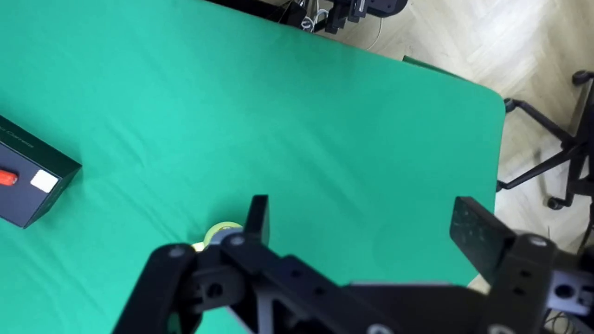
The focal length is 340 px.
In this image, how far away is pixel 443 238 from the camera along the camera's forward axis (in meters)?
0.754

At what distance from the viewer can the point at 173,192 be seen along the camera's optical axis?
2.012 feet

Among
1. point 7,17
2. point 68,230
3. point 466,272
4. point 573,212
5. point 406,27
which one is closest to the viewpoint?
point 7,17

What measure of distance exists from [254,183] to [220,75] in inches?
7.92

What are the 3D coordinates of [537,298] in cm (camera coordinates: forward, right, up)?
(8.2, 5.7, -3.1)

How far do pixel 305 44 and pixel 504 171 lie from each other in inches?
58.76

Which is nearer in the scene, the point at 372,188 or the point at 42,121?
the point at 42,121

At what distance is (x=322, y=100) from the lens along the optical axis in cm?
61.7

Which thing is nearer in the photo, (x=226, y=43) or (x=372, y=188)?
(x=226, y=43)

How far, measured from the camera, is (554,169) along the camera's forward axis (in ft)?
5.584

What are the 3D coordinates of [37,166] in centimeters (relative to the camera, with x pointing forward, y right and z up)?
(49.3, -37.7, 0.3)

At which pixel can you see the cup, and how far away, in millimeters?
(216,227), 619 millimeters

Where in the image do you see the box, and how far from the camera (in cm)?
[23,197], 49.7 cm

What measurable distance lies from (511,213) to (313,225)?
149.0 cm

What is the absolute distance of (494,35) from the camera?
58.69 inches

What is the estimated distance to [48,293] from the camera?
0.620 metres

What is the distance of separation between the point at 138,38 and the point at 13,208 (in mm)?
313

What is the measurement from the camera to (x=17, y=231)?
580 mm

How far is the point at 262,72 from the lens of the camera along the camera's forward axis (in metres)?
0.583
